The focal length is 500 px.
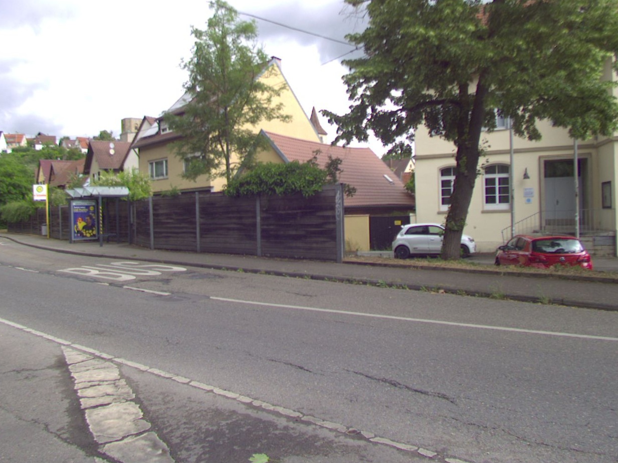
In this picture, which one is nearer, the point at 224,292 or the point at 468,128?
the point at 224,292

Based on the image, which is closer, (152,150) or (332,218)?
(332,218)

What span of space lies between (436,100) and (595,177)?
12.2m

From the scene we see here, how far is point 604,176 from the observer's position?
75.1ft

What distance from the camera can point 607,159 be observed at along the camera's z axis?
22.1 metres

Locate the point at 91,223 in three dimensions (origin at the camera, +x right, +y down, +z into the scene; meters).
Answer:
(-11.52, -0.39, 25.46)

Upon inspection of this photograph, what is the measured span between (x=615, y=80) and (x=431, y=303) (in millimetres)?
8589

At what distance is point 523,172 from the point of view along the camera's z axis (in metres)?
24.3

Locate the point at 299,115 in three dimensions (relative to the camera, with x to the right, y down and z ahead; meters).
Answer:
(-0.78, -9.02, 39.70)

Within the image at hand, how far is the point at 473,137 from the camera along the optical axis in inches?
537

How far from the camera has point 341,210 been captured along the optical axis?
528 inches

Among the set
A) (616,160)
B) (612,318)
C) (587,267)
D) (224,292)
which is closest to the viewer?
(612,318)

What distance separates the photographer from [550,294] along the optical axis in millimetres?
8579

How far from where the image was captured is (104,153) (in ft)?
182

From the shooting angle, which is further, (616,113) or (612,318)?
(616,113)

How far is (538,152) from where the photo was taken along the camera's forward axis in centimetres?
2403

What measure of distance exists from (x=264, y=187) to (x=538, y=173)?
591 inches

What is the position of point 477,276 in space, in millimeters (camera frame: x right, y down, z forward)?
(3421, 889, 10777)

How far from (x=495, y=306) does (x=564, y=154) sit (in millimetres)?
18182

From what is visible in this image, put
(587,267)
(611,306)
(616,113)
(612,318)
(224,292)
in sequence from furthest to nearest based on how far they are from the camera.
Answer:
1. (616,113)
2. (587,267)
3. (224,292)
4. (611,306)
5. (612,318)

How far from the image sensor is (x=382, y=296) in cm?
926

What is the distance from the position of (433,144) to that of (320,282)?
639 inches

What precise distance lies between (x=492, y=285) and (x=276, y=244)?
278 inches
